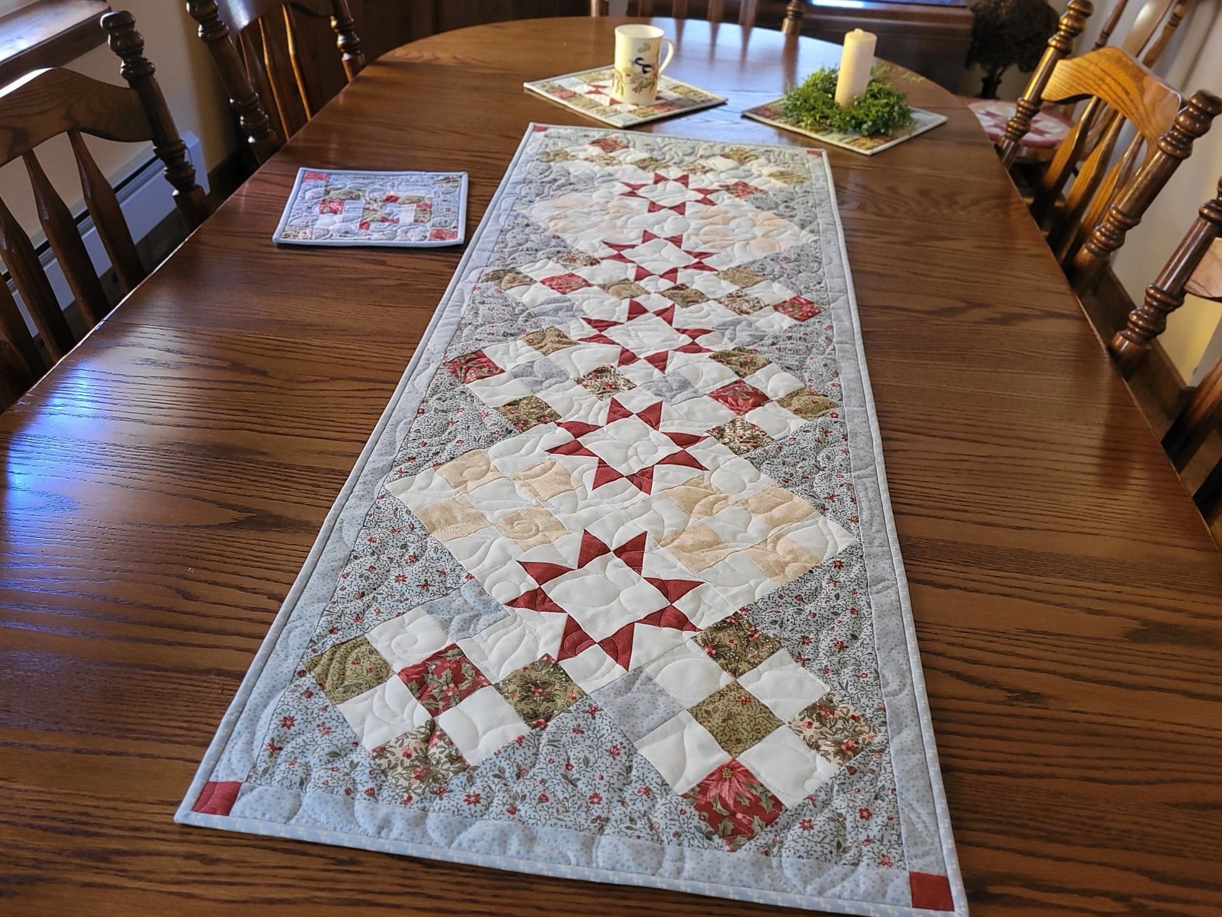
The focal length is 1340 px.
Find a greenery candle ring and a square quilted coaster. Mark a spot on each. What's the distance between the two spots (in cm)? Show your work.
Greenery candle ring: at (852, 116), depth ~ 197.7 cm
Square quilted coaster: at (374, 210), depth ~ 168.8 cm
Offset in the image plane ~ 68.3 cm
Depth offset = 197.7 - 168.8 = 28.9 cm
Distance = sqrt(offset in the image plane**2 + depth offset**2) = sqrt(68.3**2 + 28.9**2) = 74.2 cm
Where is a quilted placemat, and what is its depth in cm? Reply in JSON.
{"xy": [846, 138], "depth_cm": 196.8}
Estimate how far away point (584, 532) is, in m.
1.236
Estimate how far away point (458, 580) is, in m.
1.180
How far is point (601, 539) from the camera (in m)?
1.230
